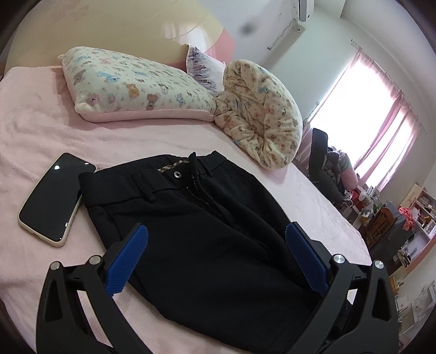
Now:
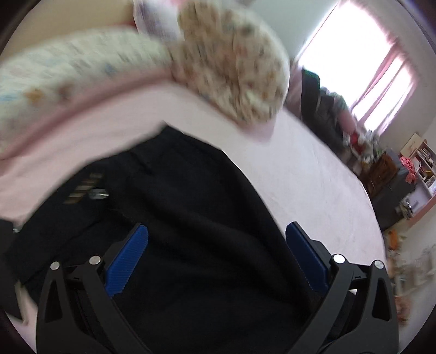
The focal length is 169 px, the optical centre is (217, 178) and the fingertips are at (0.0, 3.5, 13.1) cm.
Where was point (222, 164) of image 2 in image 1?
[253, 185]
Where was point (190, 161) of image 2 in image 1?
[233, 177]
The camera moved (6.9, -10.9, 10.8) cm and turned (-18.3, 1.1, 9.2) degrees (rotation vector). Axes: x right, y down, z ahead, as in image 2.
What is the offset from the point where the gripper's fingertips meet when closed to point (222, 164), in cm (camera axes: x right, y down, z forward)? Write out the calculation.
In image 1: (253, 185)
Lens distortion: small
Corrected for the turn = (253, 185) rotated by (18.3, -1.1, -9.2) degrees = (247, 124)
Parallax in y = 124 − 164 = -40 px
Pixels from centre = 124 − 178 = -54 px
Depth = (focal length × move down − pixels from centre × move ahead) / parallax = (169 × (-10.9) − (-54) × 10.8) / (-40) = (-1842.1 − (-583.2)) / (-40) = -1258.9 / (-40) = 31.5 cm
Right of the camera = (x − centre x) × depth / focal length = (222 − 217) × 31.5 / 169 = 0.9 cm
Down from the camera = (y − centre y) × depth / focal length = (164 − 178) × 31.5 / 169 = -2.6 cm
Offset = (right, down, depth) − fingertips = (0.9, -2.6, 31.5) − (0.0, 3.5, 13.1) = (0.9, -6.1, 18.4) cm
Is that point where the fingertips would close? no
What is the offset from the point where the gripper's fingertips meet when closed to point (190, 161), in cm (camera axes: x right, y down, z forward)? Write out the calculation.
In image 1: (233, 177)
Lens distortion: small
Corrected for the turn = (233, 177) rotated by (18.3, -1.1, -9.2) degrees = (226, 119)
Parallax in y = 119 − 161 = -42 px
Pixels from centre = 119 − 178 = -59 px
Depth = (focal length × move down − pixels from centre × move ahead) / parallax = (169 × (-10.9) − (-59) × 10.8) / (-42) = (-1842.1 − (-637.2)) / (-42) = -1204.9 / (-42) = 28.7 cm
Right of the camera = (x − centre x) × depth / focal length = (190 − 217) × 28.7 / 169 = -4.6 cm
Down from the camera = (y − centre y) × depth / focal length = (161 − 178) × 28.7 / 169 = -2.9 cm
Offset = (right, down, depth) − fingertips = (-4.6, -2.9, 28.7) − (0.0, 3.5, 13.1) = (-4.6, -6.4, 15.6) cm
Is that point where the fingertips would close? no
